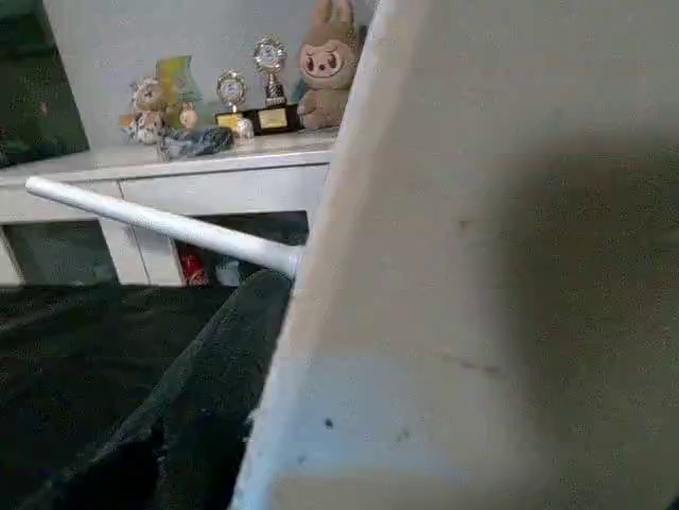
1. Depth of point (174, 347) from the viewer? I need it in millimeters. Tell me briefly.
The estimated depth of point (174, 347) from the camera is 465 mm.
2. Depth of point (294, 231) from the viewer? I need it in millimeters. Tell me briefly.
The estimated depth of point (294, 231) from the camera is 628 mm.
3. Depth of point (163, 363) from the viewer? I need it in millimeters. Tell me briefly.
The estimated depth of point (163, 363) from the camera is 437 mm.
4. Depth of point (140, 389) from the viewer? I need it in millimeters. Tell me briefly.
The estimated depth of point (140, 389) from the camera is 400 mm.
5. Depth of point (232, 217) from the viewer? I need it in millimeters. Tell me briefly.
The estimated depth of point (232, 217) from the camera is 652 mm.
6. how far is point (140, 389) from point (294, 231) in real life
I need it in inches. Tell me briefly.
The distance of point (294, 231) from point (140, 389) is about 12.2 in.
